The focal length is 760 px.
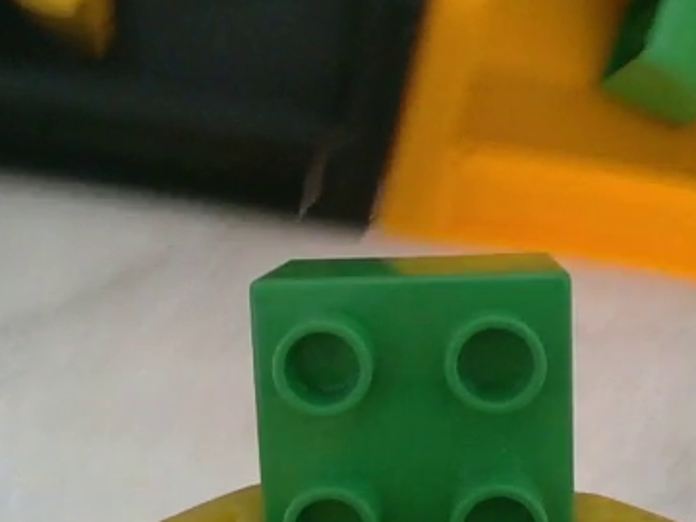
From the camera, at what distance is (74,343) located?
0.200m

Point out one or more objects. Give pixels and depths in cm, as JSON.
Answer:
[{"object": "green brick", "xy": [414, 459], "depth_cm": 7.5}, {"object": "orange bin", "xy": [627, 200], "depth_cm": 17.1}]

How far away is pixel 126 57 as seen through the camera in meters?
0.203

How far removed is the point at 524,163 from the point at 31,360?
131mm

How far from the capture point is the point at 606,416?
0.697ft

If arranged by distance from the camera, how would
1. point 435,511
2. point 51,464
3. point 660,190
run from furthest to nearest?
point 51,464, point 660,190, point 435,511

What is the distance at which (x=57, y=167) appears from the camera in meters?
0.171

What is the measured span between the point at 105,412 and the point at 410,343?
5.74 inches

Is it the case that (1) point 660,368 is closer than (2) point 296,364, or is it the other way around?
(2) point 296,364

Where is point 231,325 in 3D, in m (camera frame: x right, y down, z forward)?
(-0.030, 0.017, 0.204)

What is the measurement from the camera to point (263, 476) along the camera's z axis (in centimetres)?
7.6

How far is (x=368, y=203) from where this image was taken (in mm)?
170

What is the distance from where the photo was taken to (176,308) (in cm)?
20.3

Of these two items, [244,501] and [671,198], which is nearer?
[244,501]

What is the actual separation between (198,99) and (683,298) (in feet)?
0.489

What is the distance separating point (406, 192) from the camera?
0.548ft

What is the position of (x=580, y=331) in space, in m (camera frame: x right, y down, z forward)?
(0.067, 0.020, 0.214)

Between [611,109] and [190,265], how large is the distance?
12.7 centimetres
